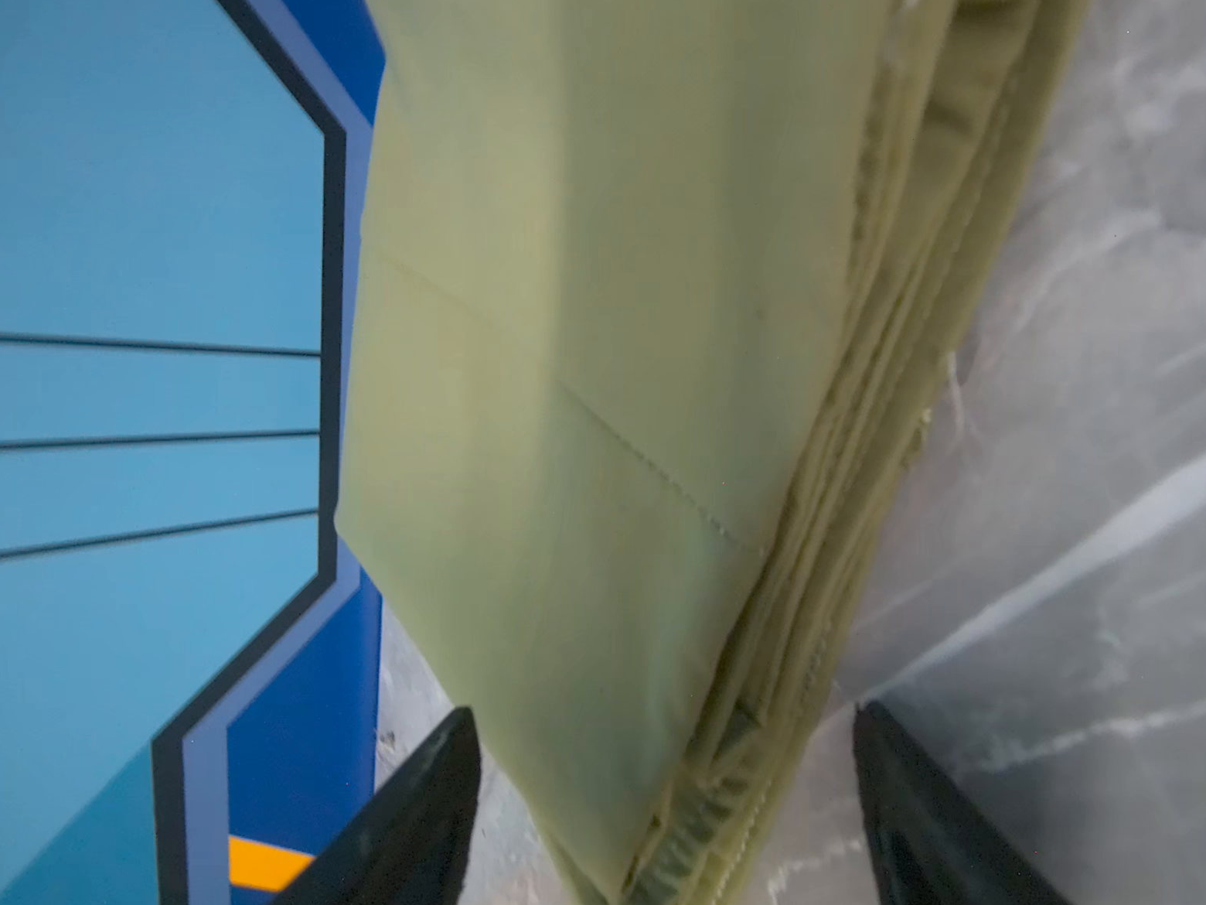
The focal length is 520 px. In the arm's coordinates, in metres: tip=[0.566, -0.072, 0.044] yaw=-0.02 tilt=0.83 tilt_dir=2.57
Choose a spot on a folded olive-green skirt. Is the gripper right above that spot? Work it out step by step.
Folded olive-green skirt: pixel (585, 388)
Spot straight below the gripper: (661, 732)
Gap right in the image ≈ -0.026 m
Gap up in the image ≈ 0.058 m
Image right, in the arm's axes = (cos(yaw), sin(yaw)) = (cos(-0.02), sin(-0.02)) = (1.000, -0.020)
Image up, in the arm's axes = (-sin(yaw), cos(yaw)) = (0.020, 1.000)
Move = gap right × image right + gap up × image up = -0.026 × (1.000, -0.020) + 0.058 × (0.020, 1.000) = (-0.025, 0.059) m
Goal = tip + move = (0.566, -0.072) + (-0.025, 0.059) = (0.541, -0.013) m
Length of the move = √((-0.025)² + 0.059²) = 0.064 m
Lined up (within 0.02 m)? 0.064 ≥ 0.02, so no
